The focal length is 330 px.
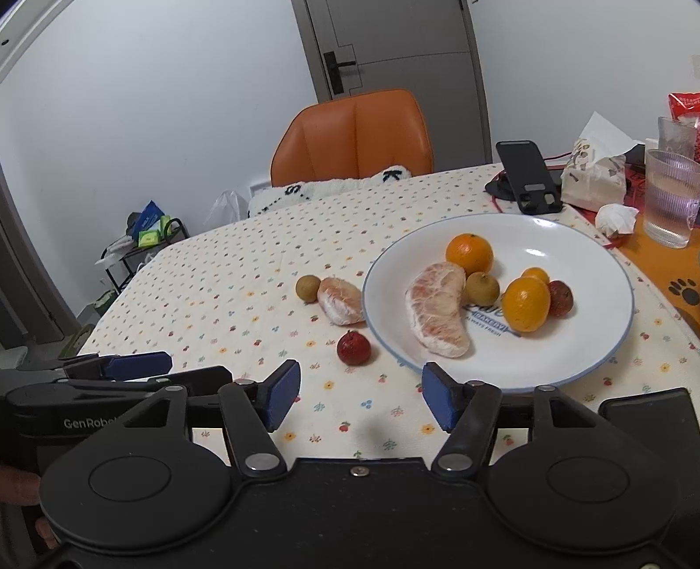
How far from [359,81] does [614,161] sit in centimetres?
148.4

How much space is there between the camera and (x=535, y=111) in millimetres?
1048

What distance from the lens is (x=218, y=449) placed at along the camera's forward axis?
197 mm

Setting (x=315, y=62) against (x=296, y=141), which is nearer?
(x=296, y=141)

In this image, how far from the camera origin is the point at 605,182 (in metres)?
0.296

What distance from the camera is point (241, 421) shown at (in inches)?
2.81

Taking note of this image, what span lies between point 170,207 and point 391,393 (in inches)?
79.58

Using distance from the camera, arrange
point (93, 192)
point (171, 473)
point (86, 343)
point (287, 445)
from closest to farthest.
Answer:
point (171, 473) → point (287, 445) → point (86, 343) → point (93, 192)

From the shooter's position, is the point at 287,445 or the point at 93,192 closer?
the point at 287,445

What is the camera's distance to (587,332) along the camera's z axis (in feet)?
0.599

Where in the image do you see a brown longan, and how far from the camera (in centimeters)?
[308,288], 30.9 centimeters

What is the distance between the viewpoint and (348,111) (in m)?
0.822

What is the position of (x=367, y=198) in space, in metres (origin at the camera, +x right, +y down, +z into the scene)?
(0.028, -0.137, 0.514)

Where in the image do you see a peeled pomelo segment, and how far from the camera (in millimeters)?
(341,302), 270 millimeters

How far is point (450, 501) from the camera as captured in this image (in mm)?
45

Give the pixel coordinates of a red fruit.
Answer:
(560,298)

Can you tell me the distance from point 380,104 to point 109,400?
2.799ft

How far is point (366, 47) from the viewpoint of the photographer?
4.412ft

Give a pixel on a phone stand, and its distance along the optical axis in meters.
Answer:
(533, 179), 0.365 meters

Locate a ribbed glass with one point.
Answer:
(671, 196)

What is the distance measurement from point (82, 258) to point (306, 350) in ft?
8.737

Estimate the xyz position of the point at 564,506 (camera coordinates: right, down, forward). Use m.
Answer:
(0.036, 0.037, 0.037)

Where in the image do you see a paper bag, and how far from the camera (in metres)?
(594, 179), 0.305 metres
